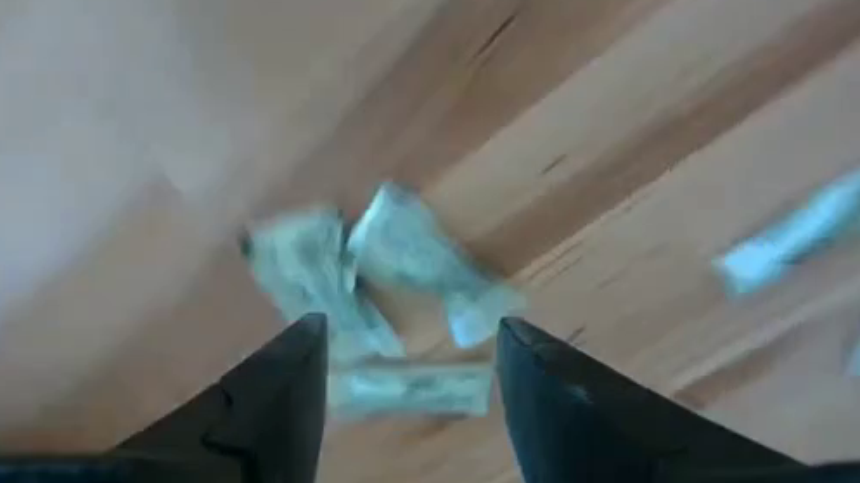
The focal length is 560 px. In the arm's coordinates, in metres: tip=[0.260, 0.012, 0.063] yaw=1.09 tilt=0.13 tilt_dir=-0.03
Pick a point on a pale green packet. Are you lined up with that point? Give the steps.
Pale green packet: at (293, 246)
Spot straight below the gripper: (389, 208)
Offset right in the picture ≈ -0.031 m
Offset up in the picture ≈ -0.013 m
Picture right, in the arm's axes = (cos(yaw), sin(yaw)) = (cos(1.09), sin(1.09)) = (0.462, 0.887)
Picture up, in the arm's axes = (-sin(yaw), cos(yaw)) = (-0.887, 0.462)
Move = offset right * picture right + offset up * picture up = -0.031 * (0.462, 0.887) + (-0.013) * (-0.887, 0.462) = (-0.003, -0.034) m
New position = tip + move = (0.260, 0.012) + (-0.003, -0.034) = (0.257, -0.022) m
Length of the move = sqrt((-0.003)^2 + (-0.034)^2) = 0.034 m
Lined up (within 0.02 m)? 0.034 >= 0.02, so no
